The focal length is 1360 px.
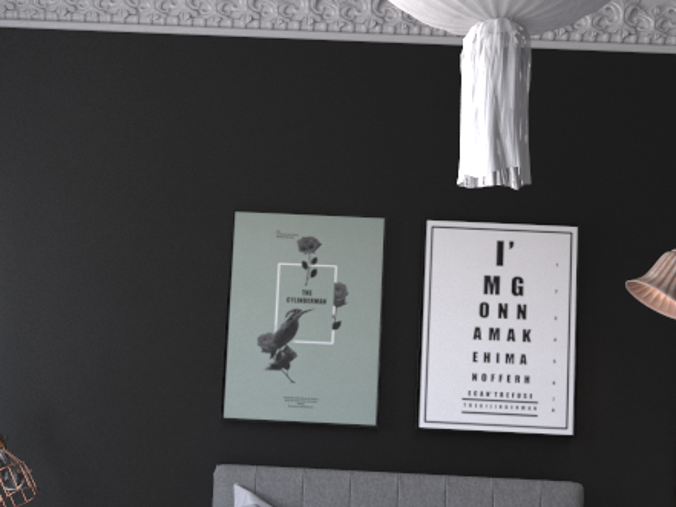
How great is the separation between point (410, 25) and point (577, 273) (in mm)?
1538

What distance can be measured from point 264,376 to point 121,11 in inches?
80.3

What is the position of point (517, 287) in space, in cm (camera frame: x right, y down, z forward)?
(89, 17, 686)

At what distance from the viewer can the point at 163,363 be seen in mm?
6800

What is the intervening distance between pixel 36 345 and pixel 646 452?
3.10 metres

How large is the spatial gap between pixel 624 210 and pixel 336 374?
169 centimetres

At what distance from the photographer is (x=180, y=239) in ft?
22.7

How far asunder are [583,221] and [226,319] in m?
1.88

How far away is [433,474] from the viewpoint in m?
6.71

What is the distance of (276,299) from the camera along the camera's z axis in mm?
6825

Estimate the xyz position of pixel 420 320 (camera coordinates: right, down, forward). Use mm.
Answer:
(411, 339, 6807)

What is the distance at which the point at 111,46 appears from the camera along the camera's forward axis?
7.12 m

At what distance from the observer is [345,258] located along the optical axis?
22.5 ft

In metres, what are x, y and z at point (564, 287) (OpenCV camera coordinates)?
(1.13, 0.17, 6.86)

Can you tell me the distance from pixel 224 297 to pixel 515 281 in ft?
4.81

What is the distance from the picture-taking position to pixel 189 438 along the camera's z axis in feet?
22.1

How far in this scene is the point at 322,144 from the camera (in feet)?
23.1

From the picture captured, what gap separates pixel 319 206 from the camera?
22.9ft
